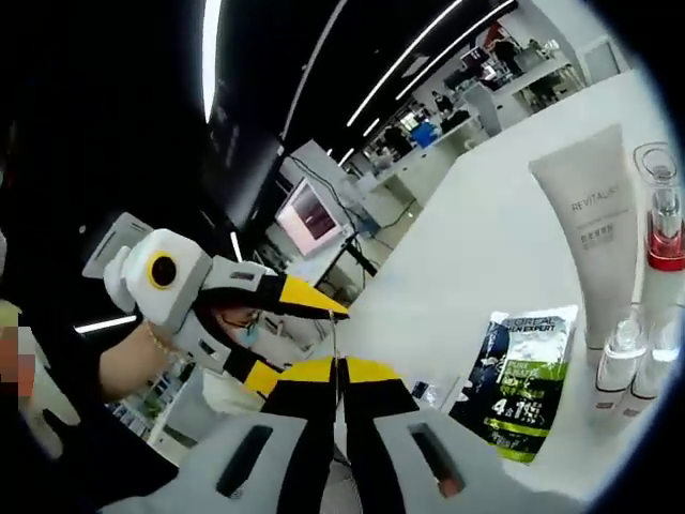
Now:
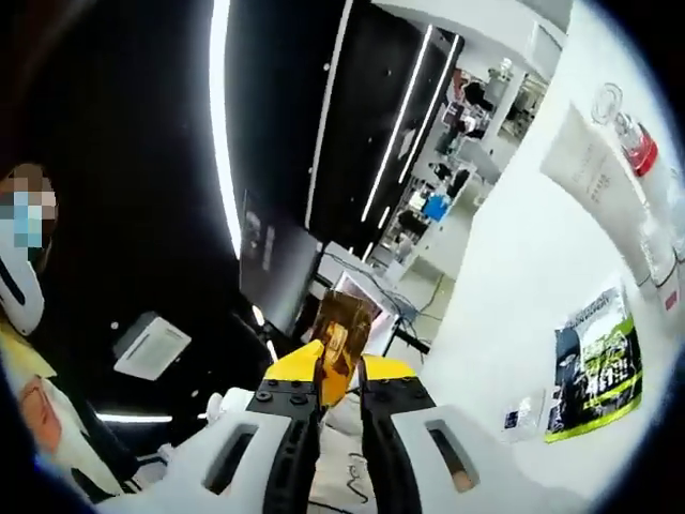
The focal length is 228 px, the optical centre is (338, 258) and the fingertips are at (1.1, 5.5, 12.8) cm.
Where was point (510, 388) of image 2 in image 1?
[427, 357]
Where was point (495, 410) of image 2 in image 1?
[409, 372]
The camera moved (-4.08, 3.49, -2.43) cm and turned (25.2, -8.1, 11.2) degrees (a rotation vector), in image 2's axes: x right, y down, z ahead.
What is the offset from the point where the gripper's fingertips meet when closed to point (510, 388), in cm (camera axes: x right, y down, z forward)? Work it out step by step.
Same point in image 1: (427, 357)
Lens distortion: too large to triangulate
Depth ≈ 20.8 cm
Right of the camera ≈ 23.7 cm
Down from the camera ≈ 18.0 cm
From the fingertips = (right, down, depth) - fingertips = (23.7, 18.0, 20.8) - (1.1, 5.5, 12.8) = (22.6, 12.5, 8.0) cm
Between the fingers? no
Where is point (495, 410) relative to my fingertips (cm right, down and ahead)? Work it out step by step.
Same point in image 1: (409, 372)
Lens distortion: too large to triangulate
Depth ≈ 20.3 cm
Right of the camera ≈ 21.5 cm
Down from the camera ≈ 21.0 cm
From the fingertips = (right, down, depth) - fingertips = (21.5, 21.0, 20.3) - (1.1, 5.5, 12.8) = (20.4, 15.5, 7.5) cm
Between the fingers? no
